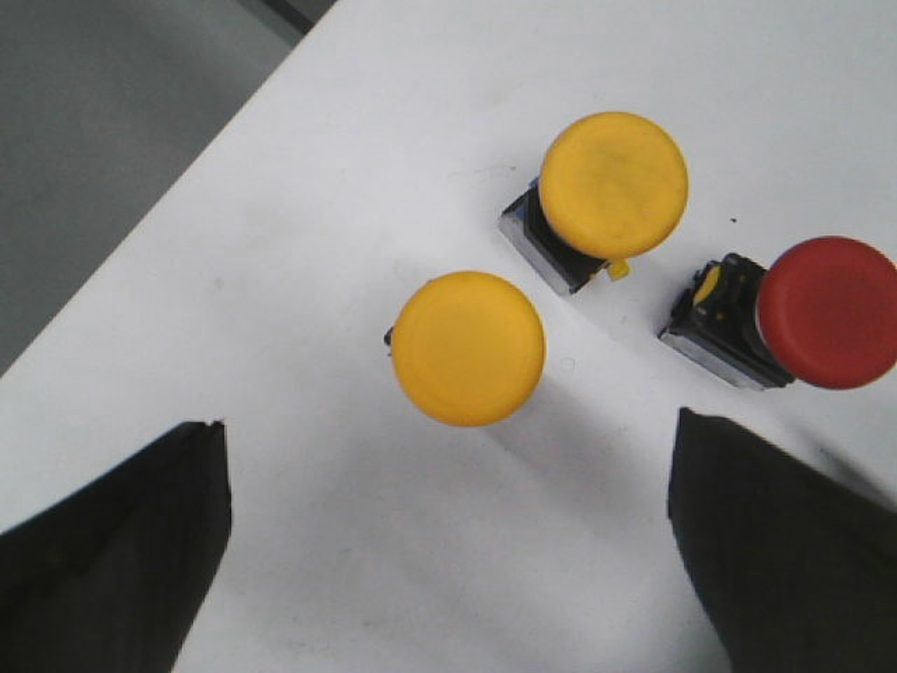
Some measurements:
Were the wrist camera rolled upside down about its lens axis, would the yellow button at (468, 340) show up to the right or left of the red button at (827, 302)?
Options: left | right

right

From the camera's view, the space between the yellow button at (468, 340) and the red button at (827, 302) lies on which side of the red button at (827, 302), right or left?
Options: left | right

left

